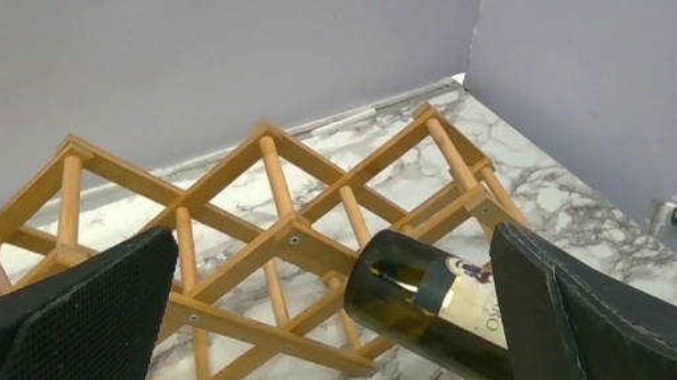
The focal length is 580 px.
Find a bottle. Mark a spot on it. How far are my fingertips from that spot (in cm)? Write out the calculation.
Where the fingertips would meet: at (332, 236), depth: about 14.9 cm
Bottle: at (419, 296), depth: about 37.9 cm
Forward = object depth - fingertip depth = 37.9 - 14.9 = 23.0 cm
Right of the fingertips: about 4.6 cm
Down from the fingertips: about 6.9 cm
Straight-line distance = sqrt(forward^2 + right^2 + down^2) = sqrt(23.0^2 + 4.6^2 + 6.9^2) = 24.4 cm
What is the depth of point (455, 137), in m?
0.54
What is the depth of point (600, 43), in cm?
80.4
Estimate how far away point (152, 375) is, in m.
0.56
